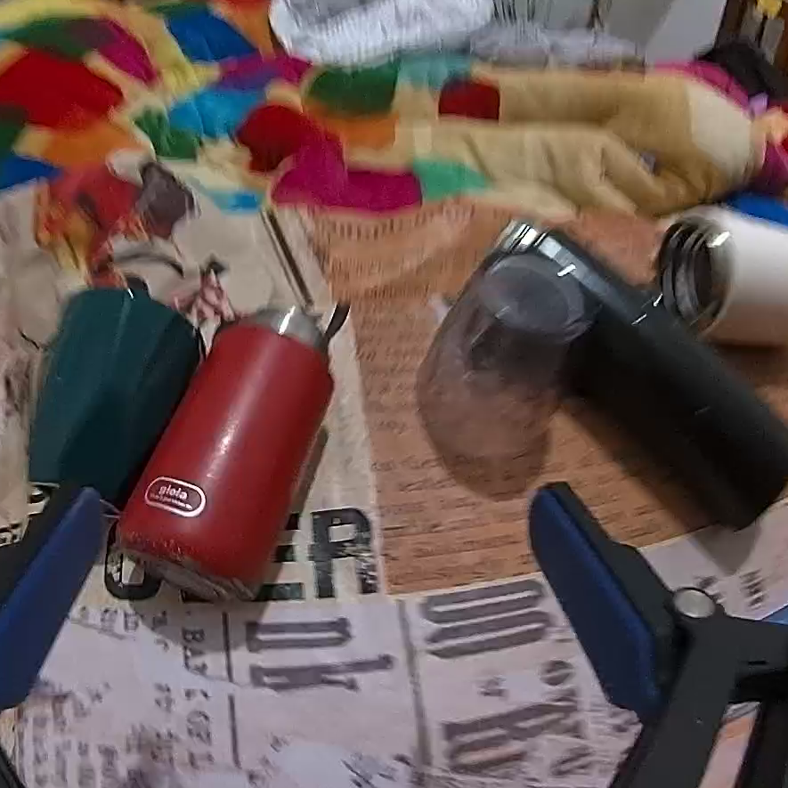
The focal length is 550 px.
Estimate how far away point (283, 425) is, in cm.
22.2
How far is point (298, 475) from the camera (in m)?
0.223
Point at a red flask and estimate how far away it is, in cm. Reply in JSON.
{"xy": [207, 512], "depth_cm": 18.4}
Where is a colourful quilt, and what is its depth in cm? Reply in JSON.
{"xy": [48, 82], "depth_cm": 53.3}
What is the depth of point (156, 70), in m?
0.714
